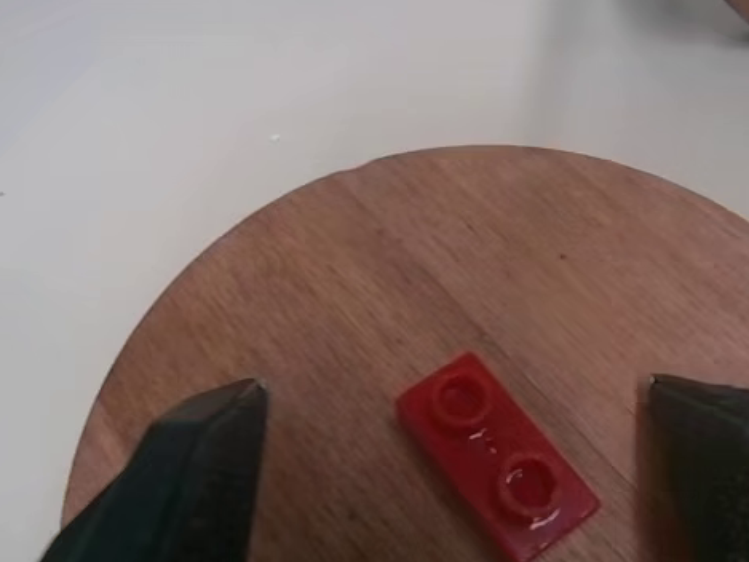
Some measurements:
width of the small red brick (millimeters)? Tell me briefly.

Probably around 17 mm.

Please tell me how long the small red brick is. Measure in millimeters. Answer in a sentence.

I'd say 32 mm.

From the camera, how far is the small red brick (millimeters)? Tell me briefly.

Approximately 97 mm.

